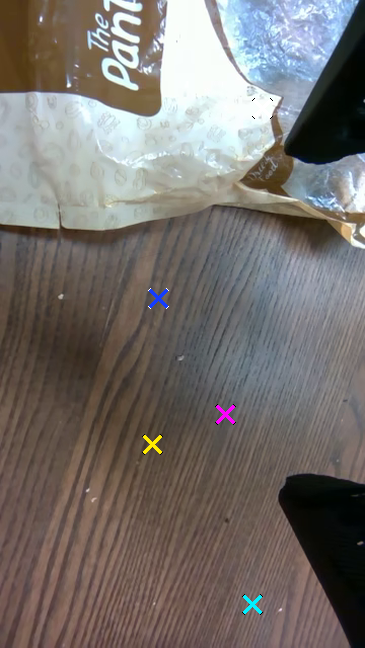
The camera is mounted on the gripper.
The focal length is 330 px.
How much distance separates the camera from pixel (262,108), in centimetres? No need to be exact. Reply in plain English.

Measured from the camera, pixel (262,108) is 13 cm away.

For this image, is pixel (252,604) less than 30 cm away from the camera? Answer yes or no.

yes

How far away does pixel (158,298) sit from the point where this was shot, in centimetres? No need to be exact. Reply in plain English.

In camera coordinates, pixel (158,298) has a depth of 16 cm.

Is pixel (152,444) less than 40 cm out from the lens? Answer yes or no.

yes

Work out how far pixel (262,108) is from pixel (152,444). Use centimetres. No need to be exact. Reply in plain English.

The segment joining pixel (262,108) and pixel (152,444) has a length of 16 cm.

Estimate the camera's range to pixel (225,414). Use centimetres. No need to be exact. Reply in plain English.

The z-distance from the camera to pixel (225,414) is 18 cm.

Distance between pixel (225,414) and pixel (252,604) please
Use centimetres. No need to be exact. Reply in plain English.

Pixel (252,604) lies at a distance from pixel (225,414) of about 14 cm.

